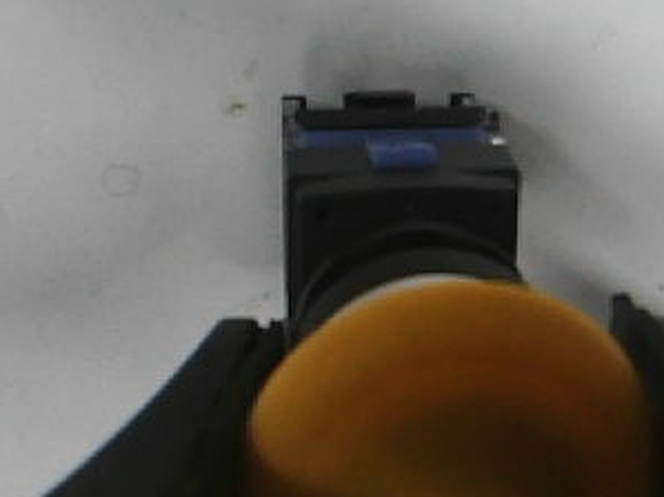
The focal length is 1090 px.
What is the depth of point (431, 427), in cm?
9.3
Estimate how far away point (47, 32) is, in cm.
15.4
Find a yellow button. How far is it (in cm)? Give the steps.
Pixel: (451, 438)
Endpoints: (247, 472), (649, 472)
Apparent span = 649 - 247 = 402 px
Actual span ≈ 3.7 cm
Depth = focal length · actual span / apparent span = 1090 · 3.7 / 402 = 10.0 cm
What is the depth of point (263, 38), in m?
0.161
